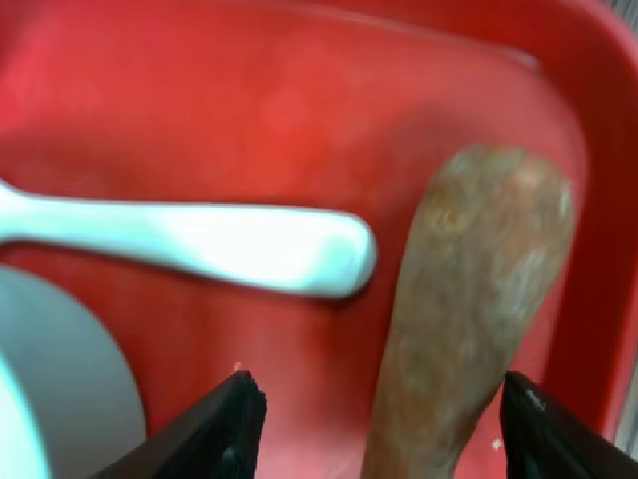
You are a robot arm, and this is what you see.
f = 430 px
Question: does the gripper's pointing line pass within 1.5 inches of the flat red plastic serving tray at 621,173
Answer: no

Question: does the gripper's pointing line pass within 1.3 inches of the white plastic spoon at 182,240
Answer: no

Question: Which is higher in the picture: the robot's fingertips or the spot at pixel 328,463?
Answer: the robot's fingertips

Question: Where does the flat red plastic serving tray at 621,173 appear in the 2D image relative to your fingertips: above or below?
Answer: above

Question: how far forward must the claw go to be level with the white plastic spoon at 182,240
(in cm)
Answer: 3.6

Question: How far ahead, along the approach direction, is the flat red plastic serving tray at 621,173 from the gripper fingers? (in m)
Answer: 0.032

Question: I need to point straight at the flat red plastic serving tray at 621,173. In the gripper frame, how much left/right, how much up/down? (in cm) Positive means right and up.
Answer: (6.0, 4.0)

